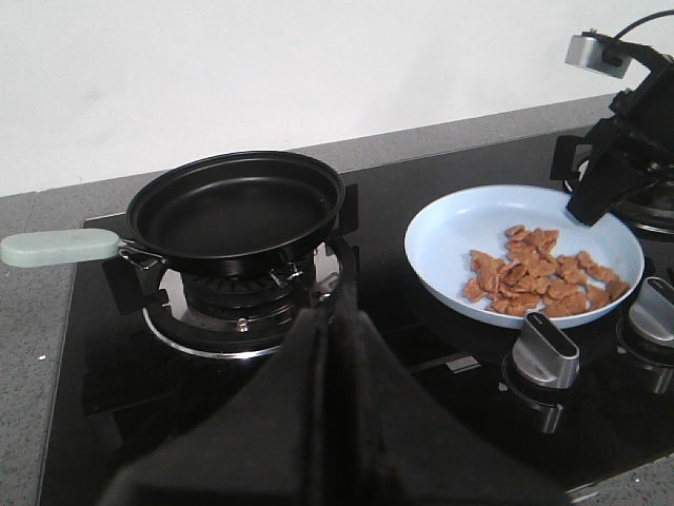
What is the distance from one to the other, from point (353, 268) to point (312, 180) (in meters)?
0.082

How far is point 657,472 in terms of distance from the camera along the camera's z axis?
293 mm

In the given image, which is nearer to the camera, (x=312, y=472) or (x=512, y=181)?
(x=312, y=472)

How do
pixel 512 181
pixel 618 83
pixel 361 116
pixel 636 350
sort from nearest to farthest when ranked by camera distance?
pixel 636 350 < pixel 512 181 < pixel 361 116 < pixel 618 83

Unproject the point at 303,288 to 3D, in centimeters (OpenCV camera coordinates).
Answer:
(-2.5, 4.2, 39.0)

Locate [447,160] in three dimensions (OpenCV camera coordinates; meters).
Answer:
(0.133, -0.087, 0.632)

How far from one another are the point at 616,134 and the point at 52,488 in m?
0.448

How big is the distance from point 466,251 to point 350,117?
1.010 ft

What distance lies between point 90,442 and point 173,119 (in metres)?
0.399

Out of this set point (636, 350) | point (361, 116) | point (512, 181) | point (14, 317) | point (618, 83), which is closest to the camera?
point (636, 350)

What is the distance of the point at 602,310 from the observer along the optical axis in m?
0.368

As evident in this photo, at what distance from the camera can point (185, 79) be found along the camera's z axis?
0.601 metres

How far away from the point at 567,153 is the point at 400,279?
243 mm

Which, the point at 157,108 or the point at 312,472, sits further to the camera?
the point at 157,108

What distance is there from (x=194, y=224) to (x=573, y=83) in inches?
25.21

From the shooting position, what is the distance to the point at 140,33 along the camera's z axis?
1.840 feet

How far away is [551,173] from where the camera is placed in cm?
56.5

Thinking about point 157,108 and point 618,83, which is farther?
point 618,83

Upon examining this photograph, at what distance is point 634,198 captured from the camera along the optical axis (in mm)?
499

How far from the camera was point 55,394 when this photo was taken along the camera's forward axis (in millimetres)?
356

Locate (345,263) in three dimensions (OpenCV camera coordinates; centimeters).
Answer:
(0.7, 2.7, 44.2)

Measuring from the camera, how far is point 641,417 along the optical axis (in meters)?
0.320

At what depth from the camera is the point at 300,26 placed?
613 mm
